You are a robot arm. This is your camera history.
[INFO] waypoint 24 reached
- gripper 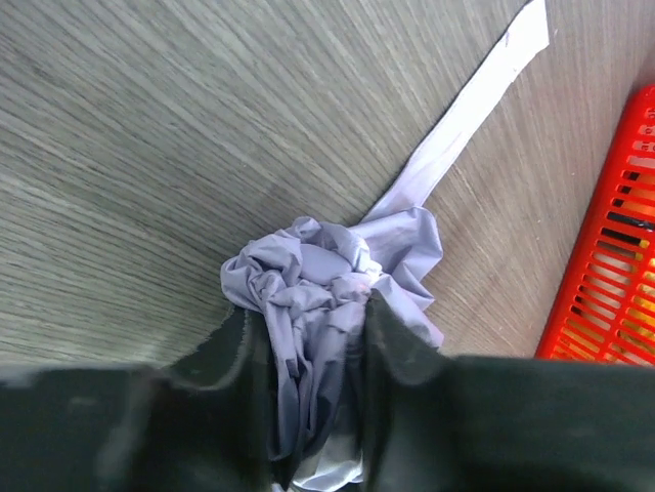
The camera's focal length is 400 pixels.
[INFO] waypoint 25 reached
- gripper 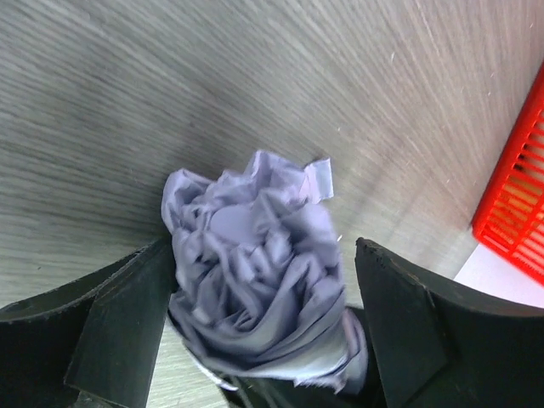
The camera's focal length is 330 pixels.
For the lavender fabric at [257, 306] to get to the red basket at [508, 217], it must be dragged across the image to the right.
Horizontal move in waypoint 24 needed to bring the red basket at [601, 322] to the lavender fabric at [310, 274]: left.
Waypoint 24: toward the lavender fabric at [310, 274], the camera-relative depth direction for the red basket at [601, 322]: closer
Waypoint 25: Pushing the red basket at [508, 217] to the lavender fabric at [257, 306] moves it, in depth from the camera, closer
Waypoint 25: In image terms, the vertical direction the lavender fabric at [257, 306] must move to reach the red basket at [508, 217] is up.
